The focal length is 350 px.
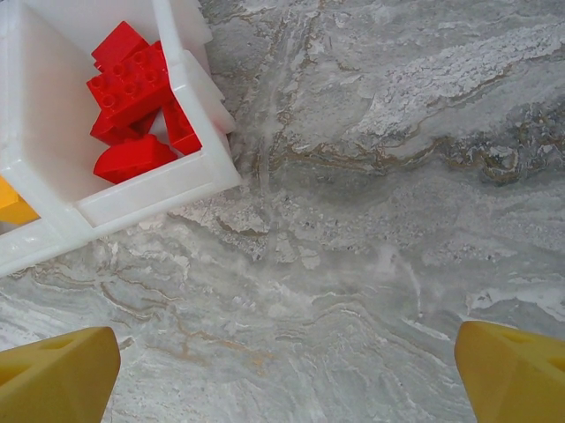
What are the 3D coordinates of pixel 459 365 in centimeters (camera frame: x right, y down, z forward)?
(4.8, 4.2, 9.4)

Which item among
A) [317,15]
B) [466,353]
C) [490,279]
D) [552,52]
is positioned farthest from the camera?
[317,15]

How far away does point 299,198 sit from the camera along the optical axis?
22.8cm

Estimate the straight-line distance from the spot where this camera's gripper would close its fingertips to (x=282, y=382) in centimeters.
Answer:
12.8

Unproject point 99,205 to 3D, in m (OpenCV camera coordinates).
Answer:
(-0.118, -0.004, 0.219)

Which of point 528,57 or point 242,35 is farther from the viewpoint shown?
point 242,35

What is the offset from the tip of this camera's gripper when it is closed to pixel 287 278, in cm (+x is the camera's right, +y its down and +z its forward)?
(0.1, 0.6, 12.4)

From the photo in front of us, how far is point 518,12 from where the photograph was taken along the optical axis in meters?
0.22

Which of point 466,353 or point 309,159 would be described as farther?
point 309,159

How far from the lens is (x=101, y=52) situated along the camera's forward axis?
0.881 ft

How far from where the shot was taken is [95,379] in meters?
0.08

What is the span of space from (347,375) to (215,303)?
0.09 metres

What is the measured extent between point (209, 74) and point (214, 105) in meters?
0.07

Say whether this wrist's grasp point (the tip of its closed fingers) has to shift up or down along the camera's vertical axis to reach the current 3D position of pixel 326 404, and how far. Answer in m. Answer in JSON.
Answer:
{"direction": "down", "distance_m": 0.074}

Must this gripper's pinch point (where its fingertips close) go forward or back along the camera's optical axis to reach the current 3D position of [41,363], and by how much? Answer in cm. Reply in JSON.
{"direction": "back", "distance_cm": 2.3}

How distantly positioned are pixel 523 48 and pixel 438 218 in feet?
0.39

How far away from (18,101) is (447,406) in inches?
11.99

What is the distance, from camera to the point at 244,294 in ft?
0.73

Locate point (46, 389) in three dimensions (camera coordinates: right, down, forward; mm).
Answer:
(-47, 35, 68)

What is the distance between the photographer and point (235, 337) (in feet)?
0.71

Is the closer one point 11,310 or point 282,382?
point 282,382

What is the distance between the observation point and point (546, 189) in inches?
7.39

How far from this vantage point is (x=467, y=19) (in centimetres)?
22.6

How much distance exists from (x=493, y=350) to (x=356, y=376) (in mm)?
129

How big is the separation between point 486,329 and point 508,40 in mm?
211

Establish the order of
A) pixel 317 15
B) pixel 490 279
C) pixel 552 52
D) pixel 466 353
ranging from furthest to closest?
1. pixel 317 15
2. pixel 552 52
3. pixel 490 279
4. pixel 466 353

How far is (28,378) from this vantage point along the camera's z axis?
65 millimetres
